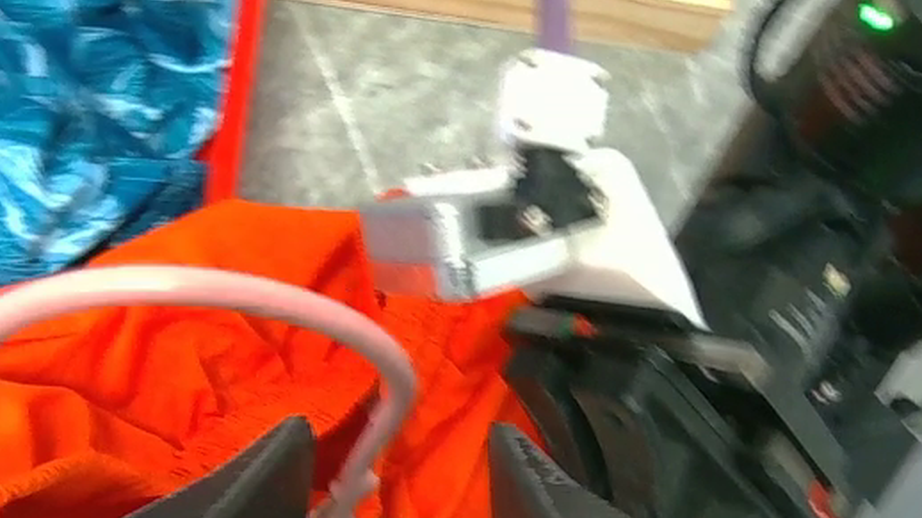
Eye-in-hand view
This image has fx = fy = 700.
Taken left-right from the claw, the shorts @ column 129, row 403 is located 12.6cm left.
